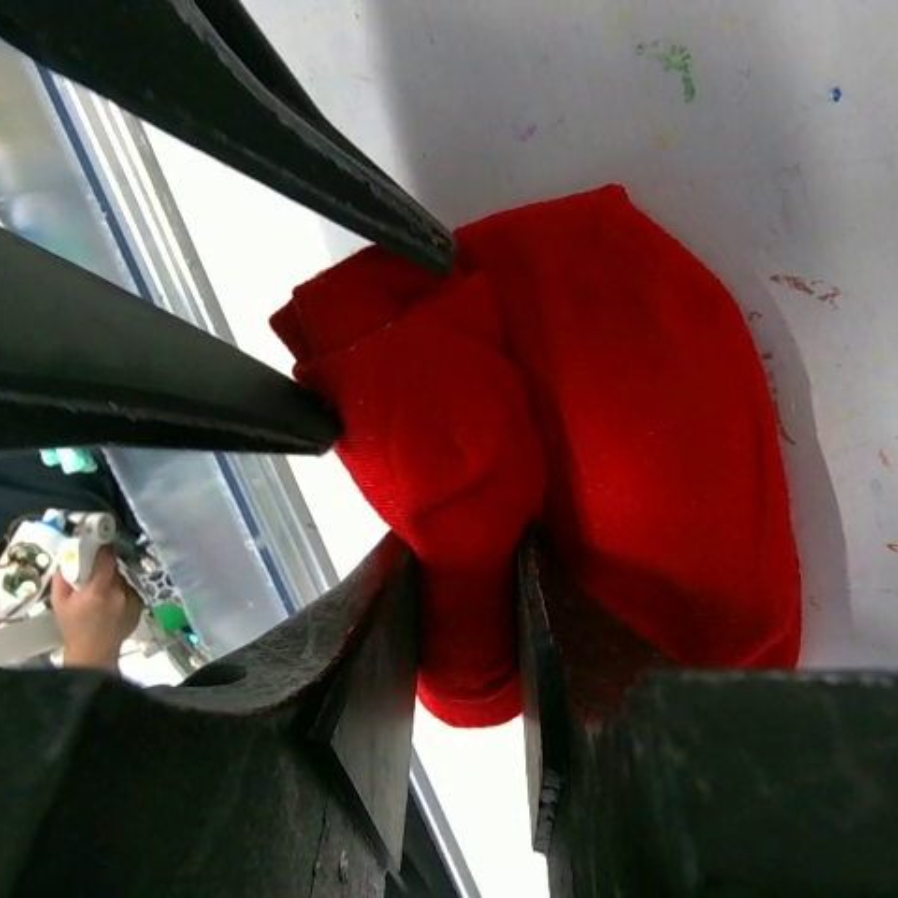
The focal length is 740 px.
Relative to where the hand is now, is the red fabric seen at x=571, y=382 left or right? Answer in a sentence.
To line up with the red fabric seen at x=571, y=382, the gripper must shift right.
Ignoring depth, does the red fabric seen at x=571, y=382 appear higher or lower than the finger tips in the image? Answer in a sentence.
In the image, the red fabric seen at x=571, y=382 appears higher than the finger tips.
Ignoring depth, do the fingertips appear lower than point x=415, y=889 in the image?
No.
